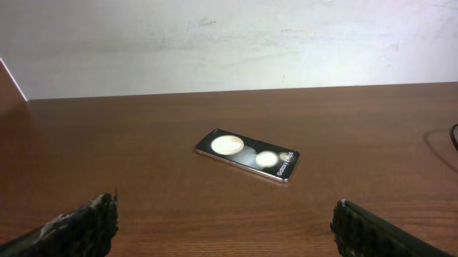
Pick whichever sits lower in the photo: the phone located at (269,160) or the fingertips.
In the photo, the fingertips appear lower than the phone located at (269,160).
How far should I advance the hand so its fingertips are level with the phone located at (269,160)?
For the fingertips to be even with the phone located at (269,160), the arm must advance 23.5 centimetres.
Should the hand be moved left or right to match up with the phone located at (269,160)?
Horizontally, the phone located at (269,160) is offset from the gripper to the right.
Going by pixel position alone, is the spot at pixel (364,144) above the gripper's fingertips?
Yes.
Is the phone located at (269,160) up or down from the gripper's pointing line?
For pointing at the phone located at (269,160), the required vertical shift in the gripper's frame is down.
